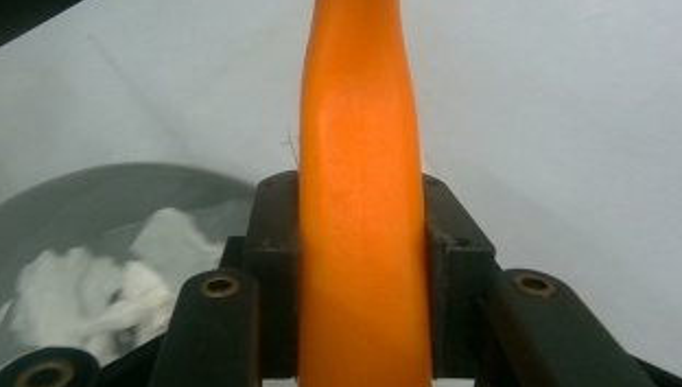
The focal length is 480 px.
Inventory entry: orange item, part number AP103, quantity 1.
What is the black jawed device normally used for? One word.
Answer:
Gripping
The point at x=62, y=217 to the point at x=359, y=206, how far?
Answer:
220 millimeters.
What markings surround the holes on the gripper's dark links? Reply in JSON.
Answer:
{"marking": "brass-coloured rings"}
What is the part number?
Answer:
The part number is AP103.
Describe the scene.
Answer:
A dark gripper holds a smooth orange object upright in the middle of the view. To the left, a grey round dish holds some crumpled white material. The surface behind them is plain and pale.
